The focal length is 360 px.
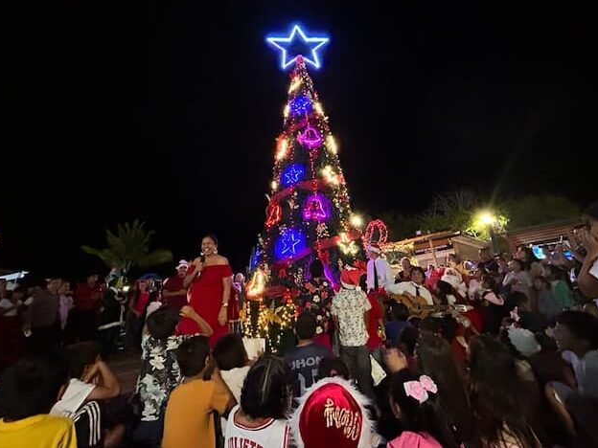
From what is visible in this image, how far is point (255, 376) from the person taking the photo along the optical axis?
2.30m

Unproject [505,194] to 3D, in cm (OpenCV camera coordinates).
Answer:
(2431, -344, 4165)

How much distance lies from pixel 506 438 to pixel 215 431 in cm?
196

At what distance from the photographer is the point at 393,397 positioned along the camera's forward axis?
2.51 meters

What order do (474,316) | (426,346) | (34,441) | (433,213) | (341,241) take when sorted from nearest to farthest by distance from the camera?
(34,441), (426,346), (474,316), (341,241), (433,213)

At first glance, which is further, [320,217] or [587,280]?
[320,217]

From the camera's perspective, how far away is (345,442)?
7.00 feet

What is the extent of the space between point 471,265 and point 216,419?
14.3m

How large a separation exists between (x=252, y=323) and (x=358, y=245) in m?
4.29

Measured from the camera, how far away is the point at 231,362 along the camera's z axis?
10.9ft

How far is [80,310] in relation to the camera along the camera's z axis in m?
8.54

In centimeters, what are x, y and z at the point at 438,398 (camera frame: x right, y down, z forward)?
(92, 115, 234)

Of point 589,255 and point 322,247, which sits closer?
point 589,255

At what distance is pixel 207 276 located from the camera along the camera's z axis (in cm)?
428

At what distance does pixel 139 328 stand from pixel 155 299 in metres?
1.10

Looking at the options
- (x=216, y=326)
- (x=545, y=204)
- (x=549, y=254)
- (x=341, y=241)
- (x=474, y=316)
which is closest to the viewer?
(x=216, y=326)

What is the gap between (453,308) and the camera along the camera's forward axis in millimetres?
6154

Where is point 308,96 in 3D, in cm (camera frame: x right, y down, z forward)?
(33, -461, 1279)

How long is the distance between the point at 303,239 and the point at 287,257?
29.4 inches

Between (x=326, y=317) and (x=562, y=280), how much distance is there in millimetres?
4309

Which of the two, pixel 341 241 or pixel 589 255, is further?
pixel 341 241

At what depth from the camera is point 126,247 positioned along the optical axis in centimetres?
3609

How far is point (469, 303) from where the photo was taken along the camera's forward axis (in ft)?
23.4
